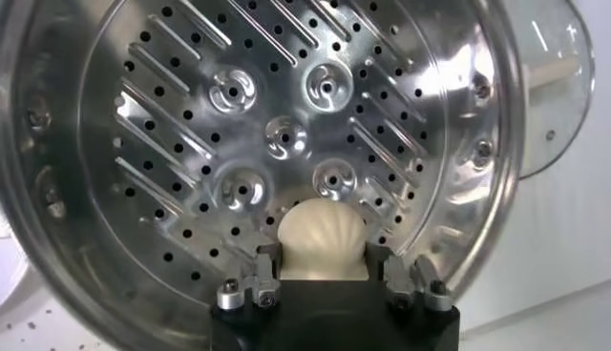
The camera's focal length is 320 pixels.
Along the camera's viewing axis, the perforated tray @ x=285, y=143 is 24.1 cm out.
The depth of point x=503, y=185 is 20.9 cm.
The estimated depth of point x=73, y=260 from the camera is 17.1 cm.
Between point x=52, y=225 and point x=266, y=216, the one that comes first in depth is point x=52, y=225.
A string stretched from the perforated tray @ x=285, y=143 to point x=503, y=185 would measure 15.4 cm.
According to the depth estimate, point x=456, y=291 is 20.0 cm from the camera.
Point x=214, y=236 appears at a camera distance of 23.9 cm.
